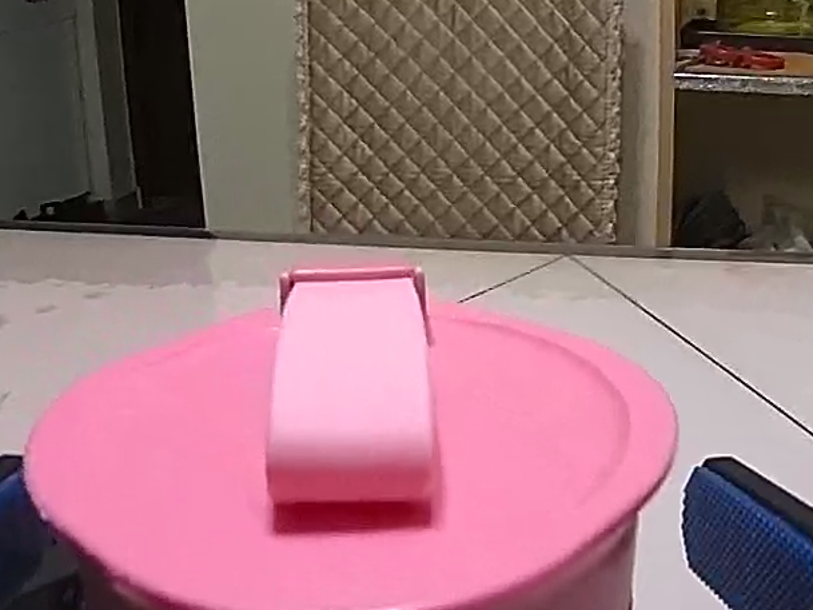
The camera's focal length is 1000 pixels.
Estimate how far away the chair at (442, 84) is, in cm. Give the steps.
Physical size ≈ 40.6 cm
Edge pixels: (302, 84), (621, 84)
Size in the image = 621 - 302 = 319 px
Distance from the camera = focal length · physical size / size in the image = 1000 · 40.6 / 319 = 127.3 cm
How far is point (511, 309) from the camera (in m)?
0.534
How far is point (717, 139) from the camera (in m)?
1.219
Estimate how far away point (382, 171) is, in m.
1.280
